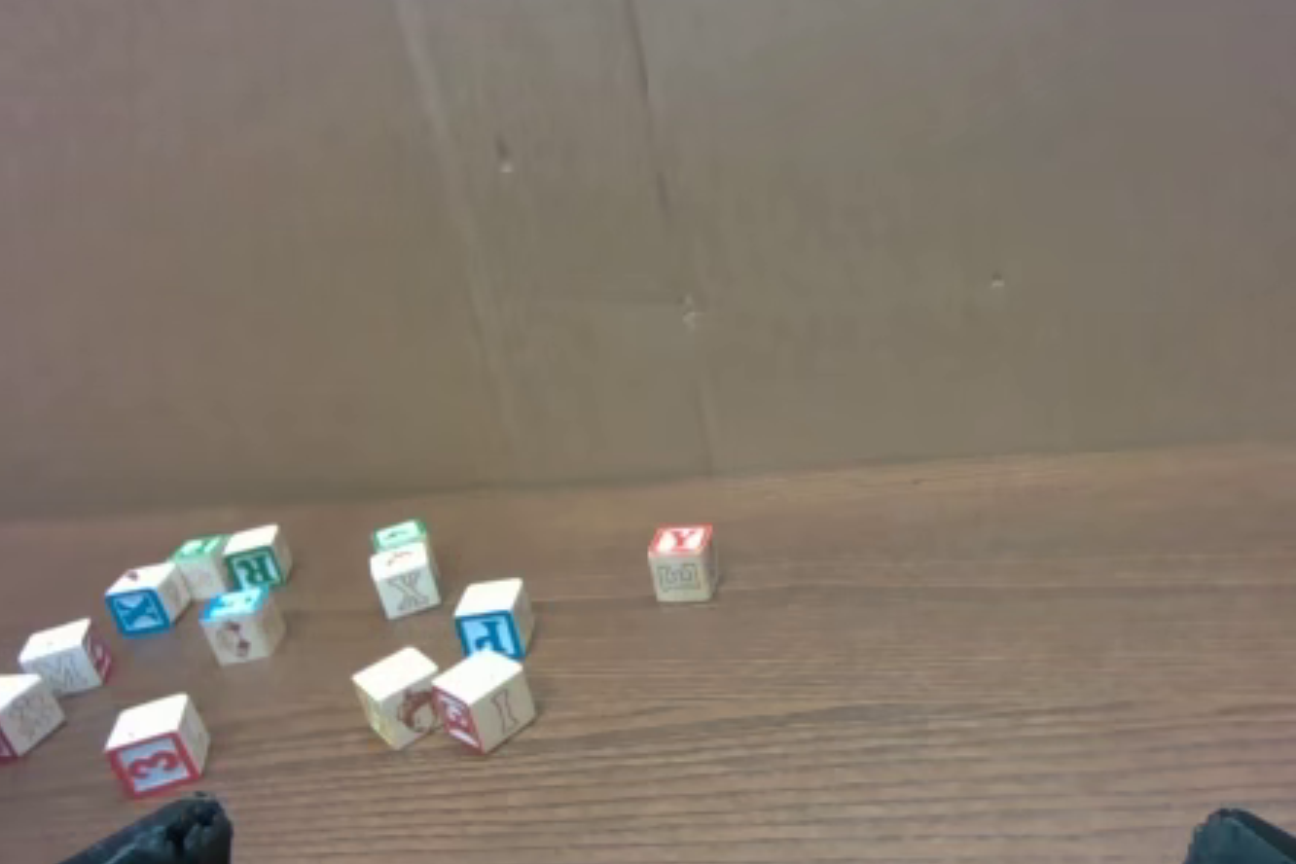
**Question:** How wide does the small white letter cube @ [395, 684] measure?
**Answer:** Measured across, the small white letter cube @ [395, 684] comes to 3.0 cm.

